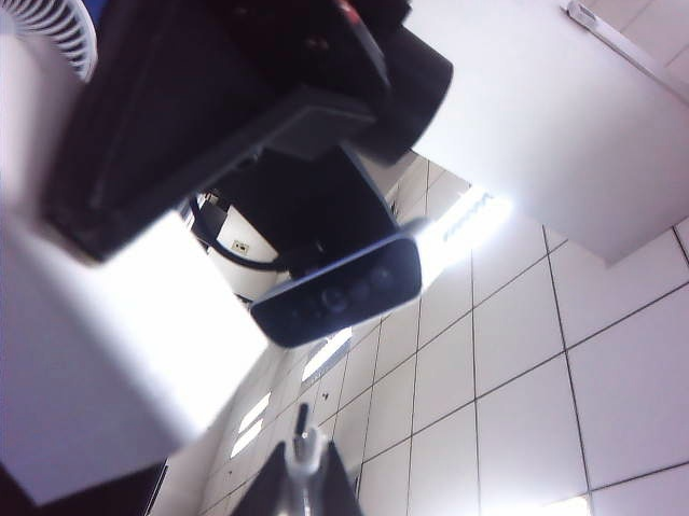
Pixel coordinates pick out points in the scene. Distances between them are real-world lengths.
how far is it the spot at 171,142 to the spot at 370,191
Tell me briefly. Answer: Estimated: 0.095m.
Work out whether the spot at 370,191 or the spot at 286,39 is the more distant one. Answer in a sentence. Answer: The spot at 370,191 is the farther one.
What distance separates the spot at 155,175 from the spot at 519,303? Tell me briefly. Answer: Roughly 2.253m in a straight line.
Of the two, the spot at 519,303 and the spot at 581,477, which one is farther back? Tell me briefly. Answer: The spot at 519,303, by depth.
